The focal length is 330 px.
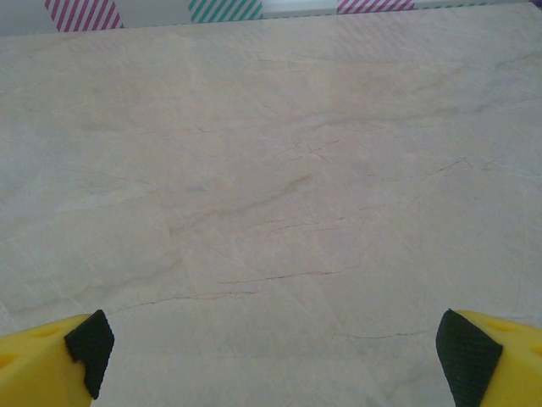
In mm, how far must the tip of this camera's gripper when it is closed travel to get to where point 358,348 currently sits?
75

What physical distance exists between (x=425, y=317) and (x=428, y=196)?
0.251 ft

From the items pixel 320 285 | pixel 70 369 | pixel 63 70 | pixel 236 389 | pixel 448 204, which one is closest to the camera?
pixel 70 369

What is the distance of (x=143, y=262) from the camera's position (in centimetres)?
18.6

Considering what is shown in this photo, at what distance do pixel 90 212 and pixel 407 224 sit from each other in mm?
195

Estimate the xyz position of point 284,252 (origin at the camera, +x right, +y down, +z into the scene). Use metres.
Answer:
(0.009, 0.026, 0.183)

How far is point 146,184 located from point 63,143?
0.094 m

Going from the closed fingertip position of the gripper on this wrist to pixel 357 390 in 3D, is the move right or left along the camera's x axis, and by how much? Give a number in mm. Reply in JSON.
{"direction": "right", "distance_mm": 37}

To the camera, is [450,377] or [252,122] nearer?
[450,377]

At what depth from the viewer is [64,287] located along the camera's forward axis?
0.180 m

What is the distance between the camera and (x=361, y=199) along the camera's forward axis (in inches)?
7.96

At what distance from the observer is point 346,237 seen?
0.610 feet

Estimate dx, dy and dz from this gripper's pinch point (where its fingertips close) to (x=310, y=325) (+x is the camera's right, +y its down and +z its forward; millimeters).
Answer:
(19, 22, 65)

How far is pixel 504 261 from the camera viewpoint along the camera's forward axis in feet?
0.556

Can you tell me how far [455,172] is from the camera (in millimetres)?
209

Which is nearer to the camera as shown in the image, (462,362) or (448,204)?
(462,362)

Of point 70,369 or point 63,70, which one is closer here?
point 70,369

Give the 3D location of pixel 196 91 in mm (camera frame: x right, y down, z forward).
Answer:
(-62, -98, 290)

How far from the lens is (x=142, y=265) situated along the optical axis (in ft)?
0.607

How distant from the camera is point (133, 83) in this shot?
308mm

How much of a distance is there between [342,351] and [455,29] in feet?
1.093

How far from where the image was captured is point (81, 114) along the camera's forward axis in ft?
0.930

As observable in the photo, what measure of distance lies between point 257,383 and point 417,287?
0.294 ft

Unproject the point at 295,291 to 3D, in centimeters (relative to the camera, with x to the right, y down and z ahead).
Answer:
(1.4, 4.4, 16.9)

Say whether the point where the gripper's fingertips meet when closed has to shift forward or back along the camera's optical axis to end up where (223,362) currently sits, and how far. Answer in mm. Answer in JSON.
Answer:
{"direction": "forward", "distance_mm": 57}

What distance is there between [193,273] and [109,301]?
45 millimetres

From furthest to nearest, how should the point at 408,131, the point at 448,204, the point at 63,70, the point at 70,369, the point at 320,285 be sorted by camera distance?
the point at 63,70 → the point at 408,131 → the point at 448,204 → the point at 320,285 → the point at 70,369
